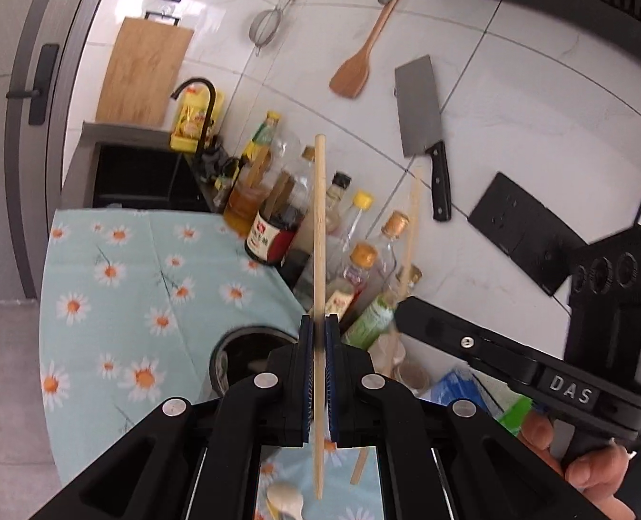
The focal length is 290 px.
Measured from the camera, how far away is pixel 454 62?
375 millimetres

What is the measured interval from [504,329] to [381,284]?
207 millimetres

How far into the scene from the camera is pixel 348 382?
0.083 metres

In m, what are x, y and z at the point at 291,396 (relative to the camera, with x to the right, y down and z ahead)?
(-0.008, 0.040, 0.079)

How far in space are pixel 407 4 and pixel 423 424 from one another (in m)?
0.682

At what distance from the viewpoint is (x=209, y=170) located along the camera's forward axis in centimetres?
82.9

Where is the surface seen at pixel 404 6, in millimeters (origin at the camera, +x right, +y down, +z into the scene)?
(173, -520, 419)

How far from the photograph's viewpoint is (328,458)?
0.335m

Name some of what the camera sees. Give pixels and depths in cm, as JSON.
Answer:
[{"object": "daisy-print pale-green tablecloth", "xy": [96, 275], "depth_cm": 37.9}, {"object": "pale wooden chopstick", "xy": [320, 228], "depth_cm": 14.5}, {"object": "dark round utensil holder", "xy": [234, 351], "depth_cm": 25.5}, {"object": "white ceramic spoon", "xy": [286, 498], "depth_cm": 25.7}]

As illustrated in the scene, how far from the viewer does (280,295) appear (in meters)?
0.567

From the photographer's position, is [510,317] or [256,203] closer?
[510,317]

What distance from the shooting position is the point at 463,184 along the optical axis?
1.301 feet

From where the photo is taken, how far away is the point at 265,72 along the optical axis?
780 mm

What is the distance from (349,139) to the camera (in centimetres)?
55.6

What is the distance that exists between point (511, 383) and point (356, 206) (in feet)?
1.333

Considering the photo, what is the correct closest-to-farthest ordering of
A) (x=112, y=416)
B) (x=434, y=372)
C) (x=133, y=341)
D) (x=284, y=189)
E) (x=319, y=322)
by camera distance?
(x=319, y=322)
(x=112, y=416)
(x=133, y=341)
(x=434, y=372)
(x=284, y=189)

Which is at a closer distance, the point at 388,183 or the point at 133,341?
the point at 133,341

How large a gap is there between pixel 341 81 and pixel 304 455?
2.226ft
